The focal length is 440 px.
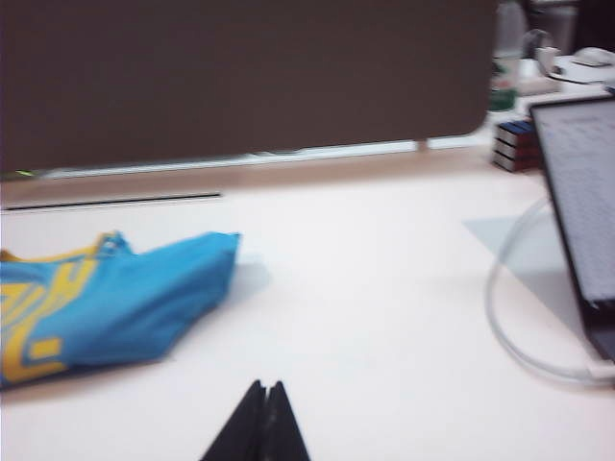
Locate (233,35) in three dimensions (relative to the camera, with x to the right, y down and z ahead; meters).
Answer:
(-0.117, -0.285, 0.643)

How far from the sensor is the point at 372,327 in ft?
1.27

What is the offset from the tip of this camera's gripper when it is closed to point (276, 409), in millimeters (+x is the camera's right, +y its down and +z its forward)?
(1, -1, -7)

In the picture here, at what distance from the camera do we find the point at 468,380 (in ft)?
1.07

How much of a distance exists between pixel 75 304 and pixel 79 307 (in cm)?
1.8

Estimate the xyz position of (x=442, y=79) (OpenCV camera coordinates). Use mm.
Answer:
(195, -226, 662)

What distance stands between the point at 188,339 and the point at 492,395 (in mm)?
254

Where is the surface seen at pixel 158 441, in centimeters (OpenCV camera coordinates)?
(-10.7, 14.7, 30.4)

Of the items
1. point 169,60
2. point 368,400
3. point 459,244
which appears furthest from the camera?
point 169,60

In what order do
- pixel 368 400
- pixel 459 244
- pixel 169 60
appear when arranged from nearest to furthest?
pixel 368 400 < pixel 459 244 < pixel 169 60

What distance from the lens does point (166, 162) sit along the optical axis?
2.687ft

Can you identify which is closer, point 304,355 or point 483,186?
point 304,355

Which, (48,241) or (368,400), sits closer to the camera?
(368,400)

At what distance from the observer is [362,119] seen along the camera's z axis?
70.0cm

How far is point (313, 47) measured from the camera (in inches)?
25.45

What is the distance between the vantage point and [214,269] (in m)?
0.42

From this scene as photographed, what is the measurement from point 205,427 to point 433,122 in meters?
0.56

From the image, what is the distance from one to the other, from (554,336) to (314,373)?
197 mm

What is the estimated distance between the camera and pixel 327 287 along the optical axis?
0.45 meters

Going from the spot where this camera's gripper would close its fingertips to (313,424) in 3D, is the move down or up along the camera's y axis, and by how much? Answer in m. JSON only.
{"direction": "down", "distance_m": 0.099}

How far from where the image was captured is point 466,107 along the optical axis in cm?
68.3

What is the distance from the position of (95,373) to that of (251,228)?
0.854ft

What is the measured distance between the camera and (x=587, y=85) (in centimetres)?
104.3

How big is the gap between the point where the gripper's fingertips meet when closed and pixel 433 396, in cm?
25.5

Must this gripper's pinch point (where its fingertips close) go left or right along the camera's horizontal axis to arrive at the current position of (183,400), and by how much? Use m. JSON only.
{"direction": "left", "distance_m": 0.090}

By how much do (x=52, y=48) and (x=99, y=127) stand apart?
0.431 ft
